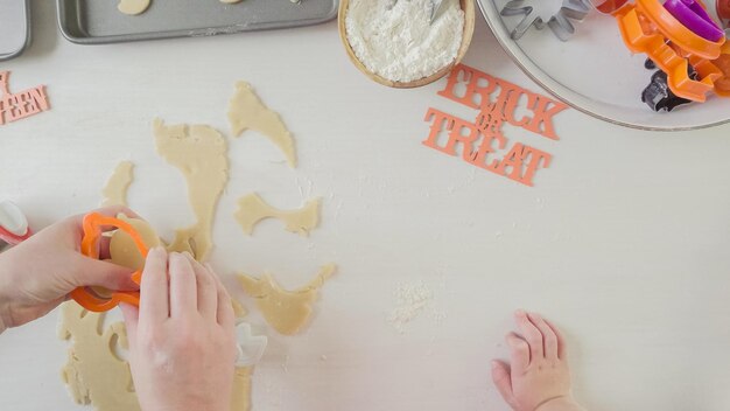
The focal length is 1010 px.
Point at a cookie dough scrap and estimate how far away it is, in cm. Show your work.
Position in the image: (198, 178)
Endpoints: (190, 125), (203, 259)
Size in pixels = sqrt((203 - 190)^2 + (259 - 125)^2) = 135 px
True size ≈ 13.8 cm
Distance from the camera = focal length * true size / size in pixels = 1010 * 13.8 / 135 = 103.2 cm
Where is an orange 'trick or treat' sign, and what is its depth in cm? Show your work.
Position in the image: (491, 123)
Endpoints: (428, 109), (552, 157)
Size in pixels = sqrt((552 - 428)^2 + (157 - 109)^2) = 133 px
True size ≈ 13.4 cm
Distance from the camera = focal length * true size / size in pixels = 1010 * 13.4 / 133 = 101.8 cm
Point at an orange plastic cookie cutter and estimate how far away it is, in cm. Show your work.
Position in the image: (92, 251)
Endpoints: (104, 311), (107, 216)
Size in pixels = sqrt((107 - 104)^2 + (311 - 216)^2) = 95 px
True size ≈ 9.0 cm
Distance from the camera = focal length * true size / size in pixels = 1010 * 9.0 / 95 = 95.7 cm
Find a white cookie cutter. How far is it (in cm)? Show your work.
Position in the image: (248, 346)
Endpoints: (246, 322), (251, 364)
Size in pixels = sqrt((251 - 246)^2 + (364 - 322)^2) = 42 px
True size ≈ 4.2 cm
Distance from the camera = focal length * true size / size in pixels = 1010 * 4.2 / 42 = 101.0 cm
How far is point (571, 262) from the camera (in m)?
1.017
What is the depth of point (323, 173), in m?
1.030
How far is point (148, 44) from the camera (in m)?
1.041
